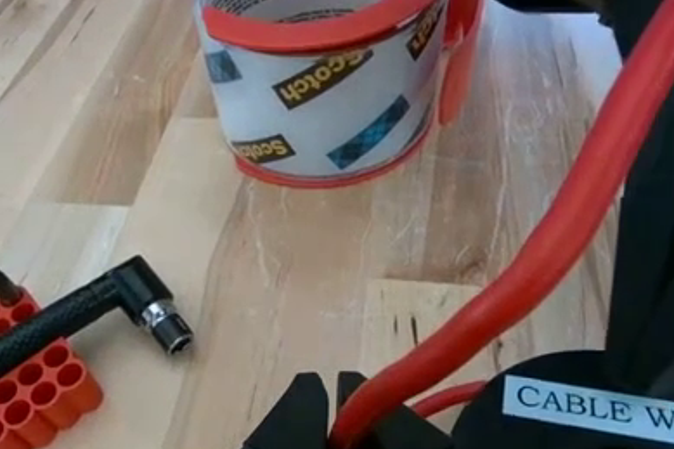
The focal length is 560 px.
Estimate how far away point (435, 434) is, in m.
0.08
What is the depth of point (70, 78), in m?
0.27
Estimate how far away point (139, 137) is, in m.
0.23
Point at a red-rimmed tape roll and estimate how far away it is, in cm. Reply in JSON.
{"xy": [323, 56], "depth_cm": 16.2}
